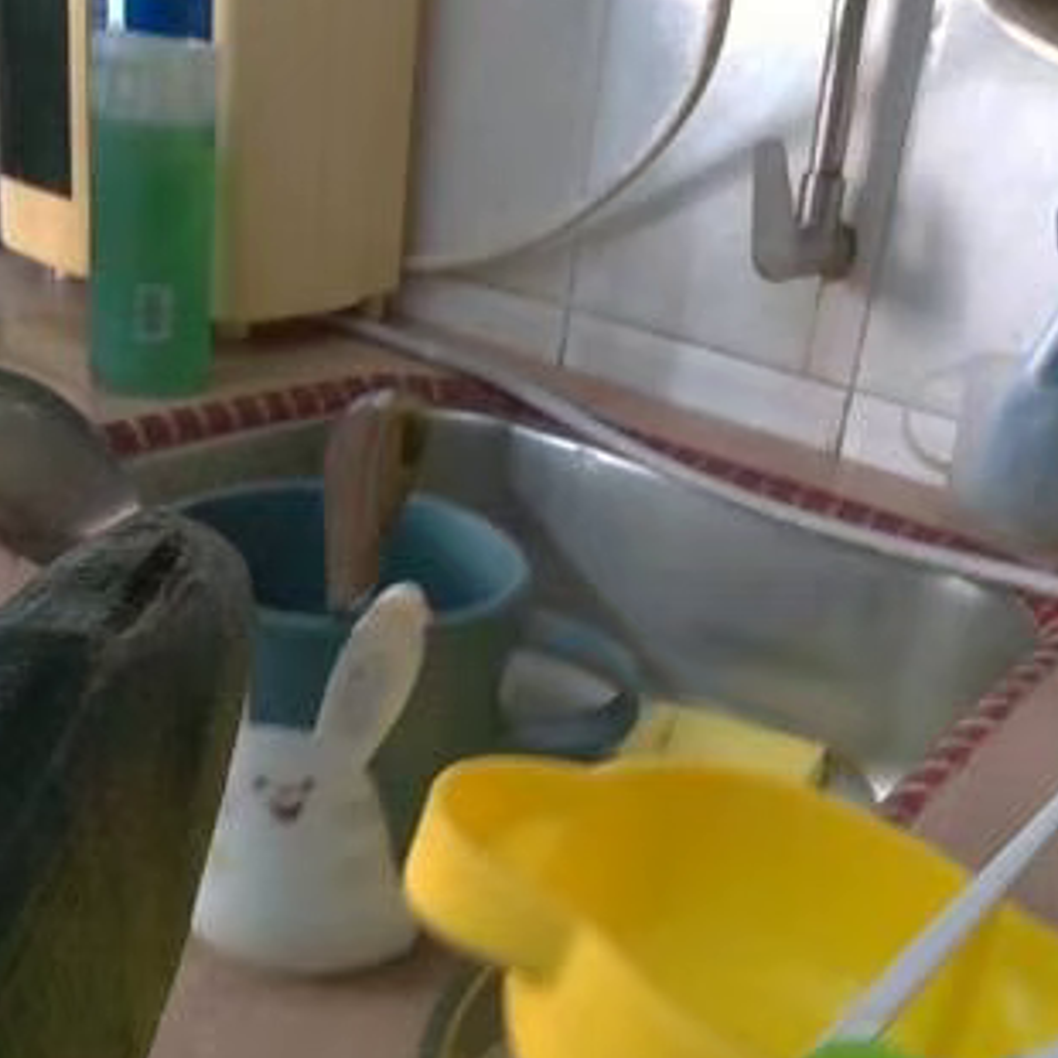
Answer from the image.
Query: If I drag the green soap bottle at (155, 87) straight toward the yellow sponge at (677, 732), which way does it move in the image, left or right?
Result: Right.
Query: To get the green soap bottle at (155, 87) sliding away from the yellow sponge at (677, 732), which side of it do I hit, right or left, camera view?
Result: Right.
